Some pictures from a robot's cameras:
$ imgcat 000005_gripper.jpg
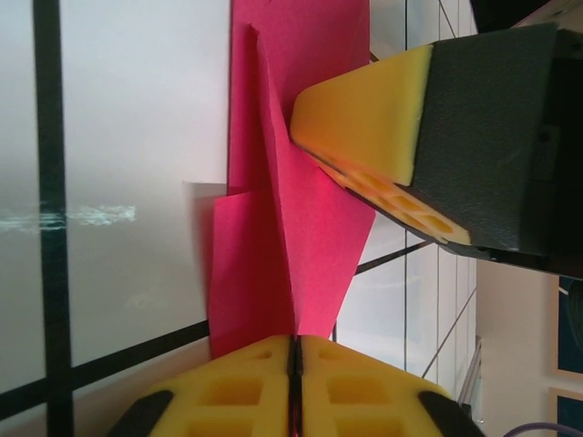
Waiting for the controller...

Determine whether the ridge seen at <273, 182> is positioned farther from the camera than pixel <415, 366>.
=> No
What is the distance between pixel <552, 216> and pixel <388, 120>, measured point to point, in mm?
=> That's roughly 52 millimetres.
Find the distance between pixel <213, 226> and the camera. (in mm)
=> Maybe 88 millimetres.
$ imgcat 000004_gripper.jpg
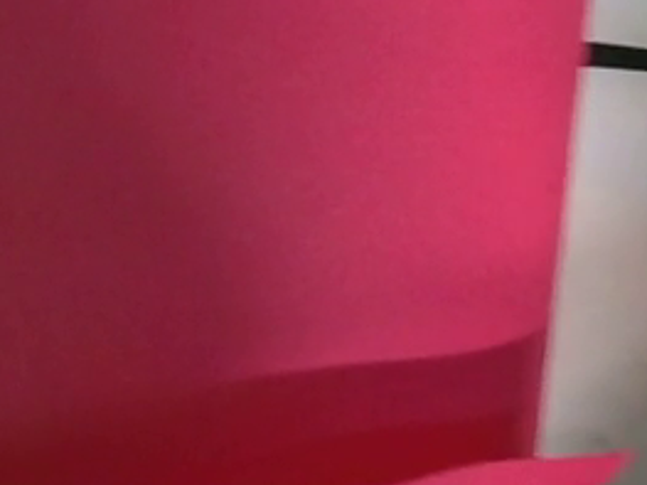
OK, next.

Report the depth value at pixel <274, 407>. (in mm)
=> Somewhere near 118 millimetres.
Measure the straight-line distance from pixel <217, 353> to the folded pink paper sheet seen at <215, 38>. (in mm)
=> roughly 34 millimetres
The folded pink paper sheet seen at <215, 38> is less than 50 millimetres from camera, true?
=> No
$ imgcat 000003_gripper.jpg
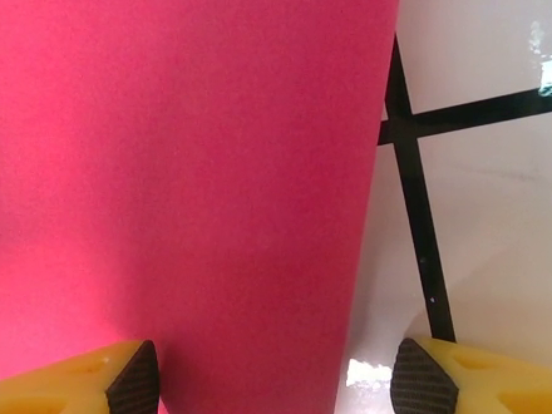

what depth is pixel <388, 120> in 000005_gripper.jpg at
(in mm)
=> The camera is 90 millimetres from pixel <388, 120> in 000005_gripper.jpg.
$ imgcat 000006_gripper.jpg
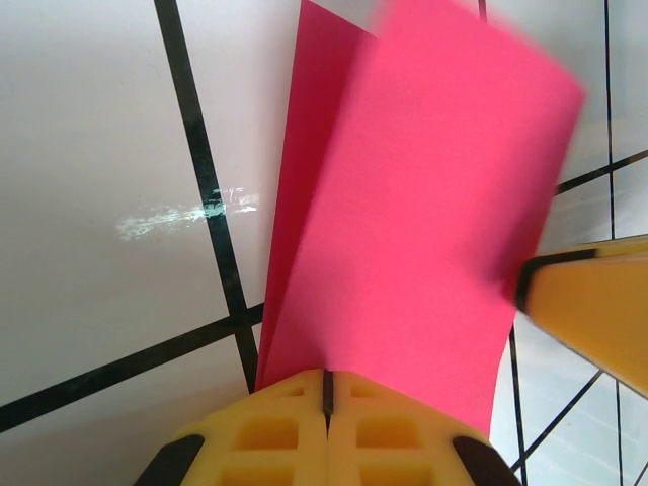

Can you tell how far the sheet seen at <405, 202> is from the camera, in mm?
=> 108 millimetres.
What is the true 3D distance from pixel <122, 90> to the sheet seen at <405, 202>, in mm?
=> approx 71 millimetres
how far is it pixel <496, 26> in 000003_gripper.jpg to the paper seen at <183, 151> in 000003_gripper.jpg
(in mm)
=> I get 56 millimetres.
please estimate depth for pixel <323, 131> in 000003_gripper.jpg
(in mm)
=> 83 millimetres from the camera.
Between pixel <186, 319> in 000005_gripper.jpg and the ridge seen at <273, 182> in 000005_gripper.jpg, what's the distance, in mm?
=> The distance is about 42 millimetres.
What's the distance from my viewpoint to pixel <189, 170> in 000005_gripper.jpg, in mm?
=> 81 millimetres or so.
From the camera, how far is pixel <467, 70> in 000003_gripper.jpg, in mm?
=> Around 77 millimetres.
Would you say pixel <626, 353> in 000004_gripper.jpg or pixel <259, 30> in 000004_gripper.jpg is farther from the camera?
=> Pixel <626, 353> in 000004_gripper.jpg, it's more distant.
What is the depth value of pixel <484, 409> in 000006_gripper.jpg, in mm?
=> It's about 139 millimetres away.
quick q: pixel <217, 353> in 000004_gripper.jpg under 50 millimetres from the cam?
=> No
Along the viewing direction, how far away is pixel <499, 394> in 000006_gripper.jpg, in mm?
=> Depth: 145 millimetres.
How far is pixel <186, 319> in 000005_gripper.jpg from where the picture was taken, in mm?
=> I'd say 81 millimetres.
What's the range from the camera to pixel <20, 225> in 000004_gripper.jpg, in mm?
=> Estimated at 97 millimetres.
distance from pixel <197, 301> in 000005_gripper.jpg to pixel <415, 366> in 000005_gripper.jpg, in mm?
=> About 218 millimetres, straight-line.
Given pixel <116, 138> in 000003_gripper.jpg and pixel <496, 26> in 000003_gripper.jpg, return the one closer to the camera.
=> That's pixel <496, 26> in 000003_gripper.jpg.
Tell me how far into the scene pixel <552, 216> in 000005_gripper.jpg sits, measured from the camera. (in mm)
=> Close to 96 millimetres.
